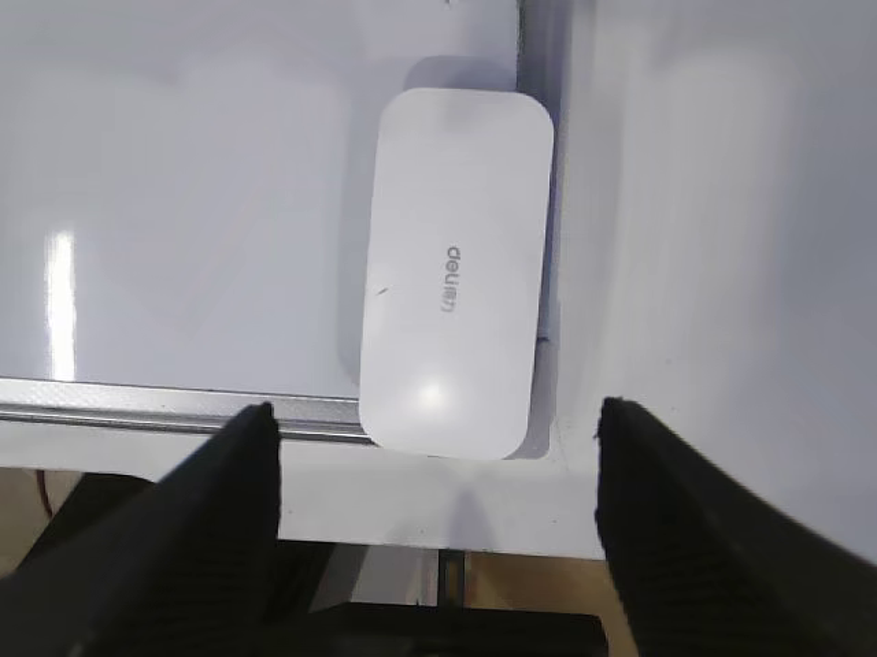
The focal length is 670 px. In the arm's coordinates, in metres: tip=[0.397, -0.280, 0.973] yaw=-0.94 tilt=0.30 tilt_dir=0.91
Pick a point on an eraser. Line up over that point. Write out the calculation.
Eraser: at (452, 259)
Where the gripper would land: (456, 330)
Gap right in the picture ≈ -0.001 m
Gap up in the picture ≈ 0.026 m
Picture right, in the arm's axes = (cos(yaw), sin(yaw)) = (cos(-0.94), sin(-0.94)) = (0.590, -0.808)
Picture up, in the arm's axes = (-sin(yaw), cos(yaw)) = (0.808, 0.590)
Move = gap right × picture right + gap up × picture up = -0.001 × (0.590, -0.808) + 0.026 × (0.808, 0.590) = (0.020, 0.016) m
New position = tip + move = (0.397, -0.280) + (0.020, 0.016) = (0.417, -0.264) m
Length of the move = √(0.020² + 0.016²) = 0.026 m
Lined up before moving (within 0.02 m)? 0.026 ≥ 0.02, so no
